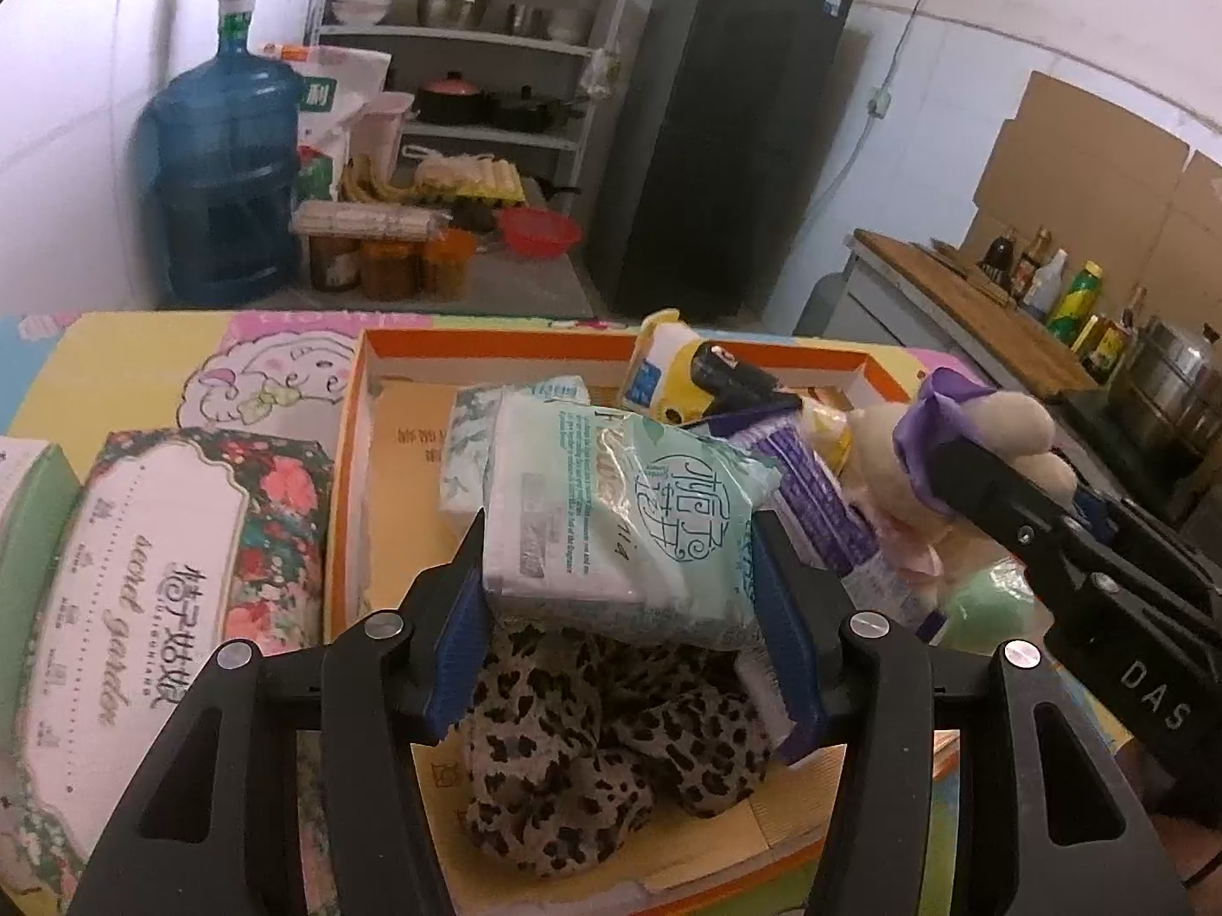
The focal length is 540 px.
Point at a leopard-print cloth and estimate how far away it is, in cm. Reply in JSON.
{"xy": [591, 744], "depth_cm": 10.6}
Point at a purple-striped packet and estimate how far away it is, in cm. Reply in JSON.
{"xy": [816, 502], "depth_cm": 15.8}
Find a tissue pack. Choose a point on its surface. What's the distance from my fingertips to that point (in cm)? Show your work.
Where the fingertips would meet: pixel (631, 523), depth ≈ 13.1 cm
Tissue pack: pixel (617, 519), depth ≈ 10.4 cm
Forward = object depth - fingertip depth = 10.4 - 13.1 = -2.7 cm
Right of the fingertips ≈ -0.3 cm
Down from the fingertips ≈ -0.8 cm
Total distance = √(forward² + right² + down²) = √((-2.7)² + (-0.3)² + (-0.8)²) = 2.8 cm
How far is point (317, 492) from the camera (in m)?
0.127
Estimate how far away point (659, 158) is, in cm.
167.6
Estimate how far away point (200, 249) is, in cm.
63.0
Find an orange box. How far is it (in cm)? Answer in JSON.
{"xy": [358, 485], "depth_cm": 17.3}
